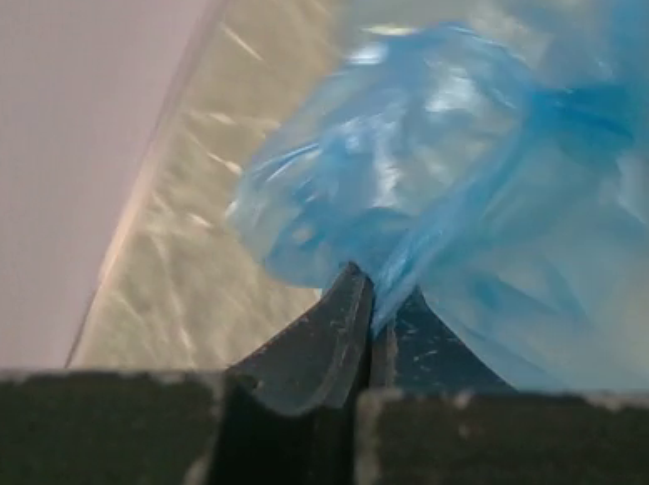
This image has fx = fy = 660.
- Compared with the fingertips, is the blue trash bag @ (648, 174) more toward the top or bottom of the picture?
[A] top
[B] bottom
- A
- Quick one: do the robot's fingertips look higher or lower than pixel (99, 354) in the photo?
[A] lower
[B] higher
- B
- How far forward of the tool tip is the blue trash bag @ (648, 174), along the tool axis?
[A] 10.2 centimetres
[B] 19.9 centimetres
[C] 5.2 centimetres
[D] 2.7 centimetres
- B
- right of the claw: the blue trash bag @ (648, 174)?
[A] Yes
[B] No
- A
